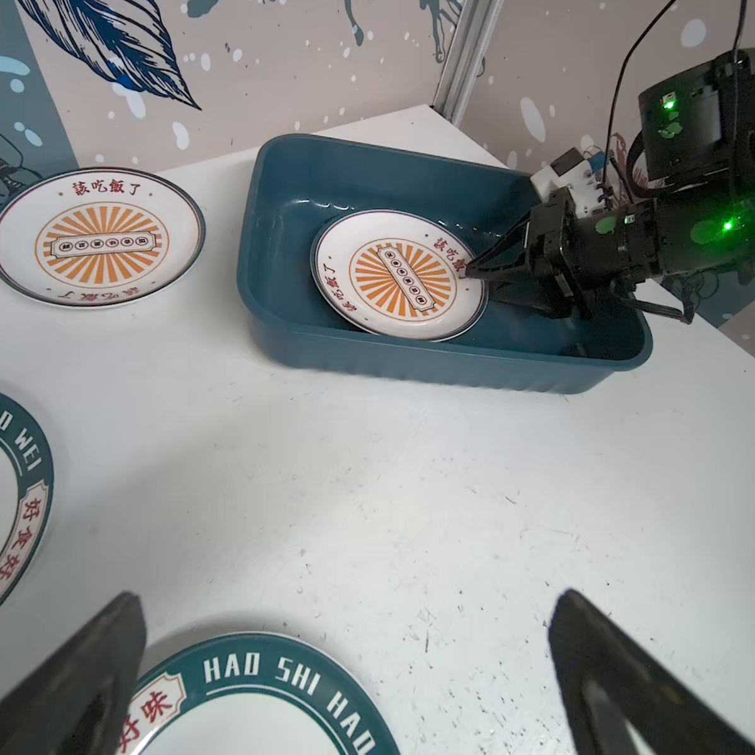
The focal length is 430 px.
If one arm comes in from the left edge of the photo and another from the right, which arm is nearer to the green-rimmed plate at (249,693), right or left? Left.
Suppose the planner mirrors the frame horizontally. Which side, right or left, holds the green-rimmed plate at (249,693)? Right.
